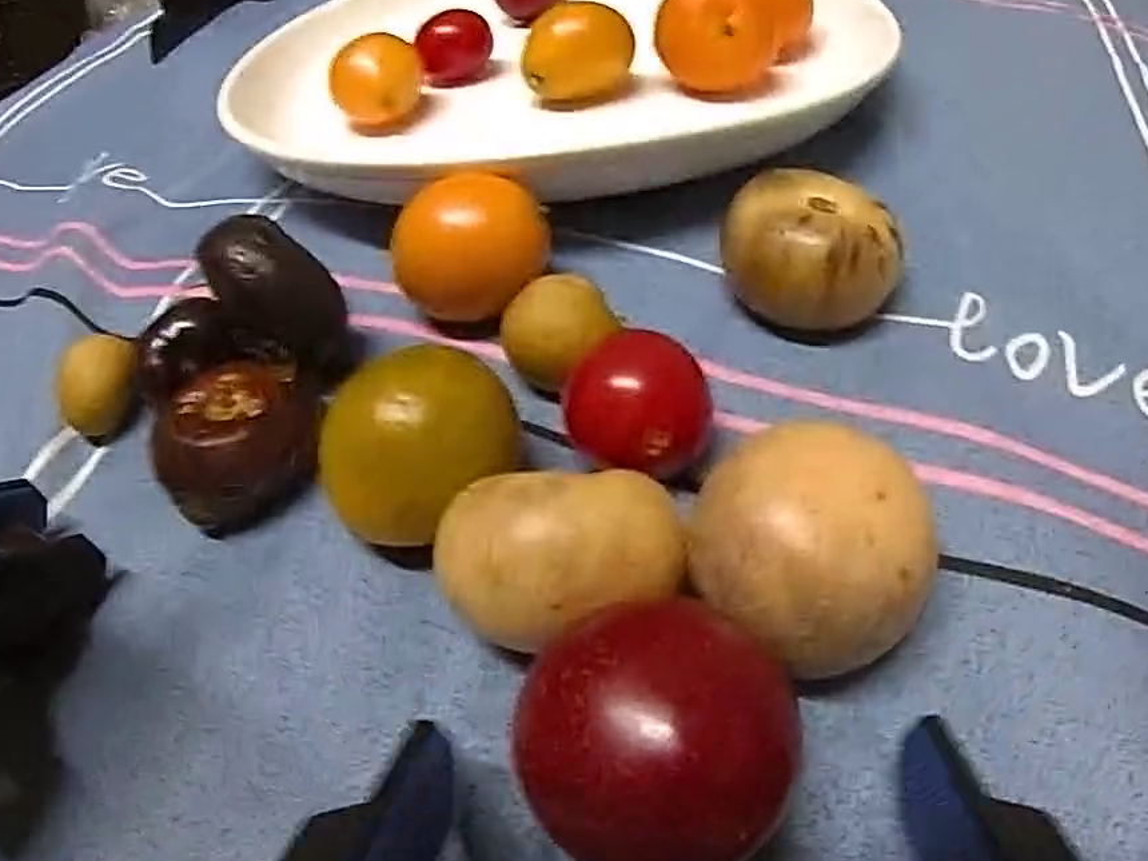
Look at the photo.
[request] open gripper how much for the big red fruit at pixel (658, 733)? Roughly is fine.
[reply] Around 4 centimeters across.
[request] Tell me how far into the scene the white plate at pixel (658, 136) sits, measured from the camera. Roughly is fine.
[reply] Somewhere near 19 centimeters.
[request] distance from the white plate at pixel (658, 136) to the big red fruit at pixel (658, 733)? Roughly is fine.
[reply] It comes to 15 centimeters.
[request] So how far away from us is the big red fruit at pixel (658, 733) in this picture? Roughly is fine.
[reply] The depth is 10 centimeters.
